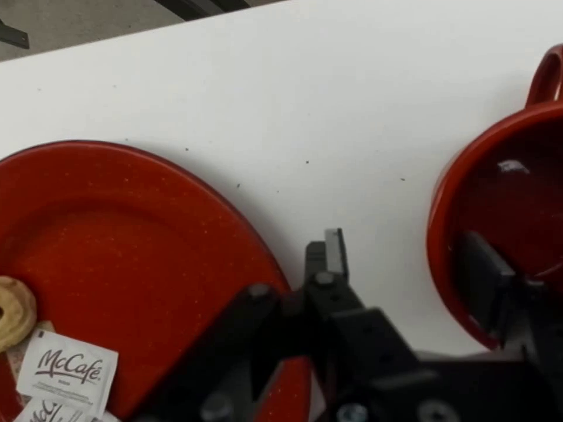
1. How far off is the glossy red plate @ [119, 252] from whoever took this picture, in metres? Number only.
0.276
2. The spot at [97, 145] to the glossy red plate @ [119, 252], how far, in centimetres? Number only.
6.8
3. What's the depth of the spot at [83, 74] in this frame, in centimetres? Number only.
27.2
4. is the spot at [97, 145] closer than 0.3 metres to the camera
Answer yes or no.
yes
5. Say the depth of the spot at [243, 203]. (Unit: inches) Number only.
9.9
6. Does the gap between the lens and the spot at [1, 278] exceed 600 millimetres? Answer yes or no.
no
